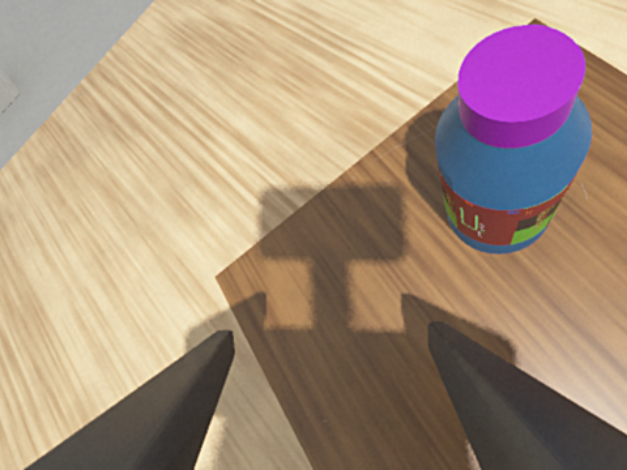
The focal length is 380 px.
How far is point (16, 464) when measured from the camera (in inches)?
9.53

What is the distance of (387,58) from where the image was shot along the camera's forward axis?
0.23 m

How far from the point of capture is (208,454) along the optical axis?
0.20m

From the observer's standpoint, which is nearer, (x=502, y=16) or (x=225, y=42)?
(x=502, y=16)

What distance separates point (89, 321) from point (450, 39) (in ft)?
0.94

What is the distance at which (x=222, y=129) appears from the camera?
265 millimetres

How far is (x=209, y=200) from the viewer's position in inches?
9.82

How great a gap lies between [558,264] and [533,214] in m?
0.05

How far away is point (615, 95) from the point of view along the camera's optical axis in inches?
6.82

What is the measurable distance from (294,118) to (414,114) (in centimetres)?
7.7

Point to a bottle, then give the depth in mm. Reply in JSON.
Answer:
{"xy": [512, 137], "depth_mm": 98}

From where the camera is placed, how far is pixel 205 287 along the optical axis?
22.9 centimetres

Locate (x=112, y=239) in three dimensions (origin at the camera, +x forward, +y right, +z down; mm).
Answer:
(271, -138, 3)

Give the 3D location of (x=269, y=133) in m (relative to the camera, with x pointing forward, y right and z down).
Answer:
(0.248, -0.028, -0.066)

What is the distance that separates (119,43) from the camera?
0.34m

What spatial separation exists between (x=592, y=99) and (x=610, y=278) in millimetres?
89
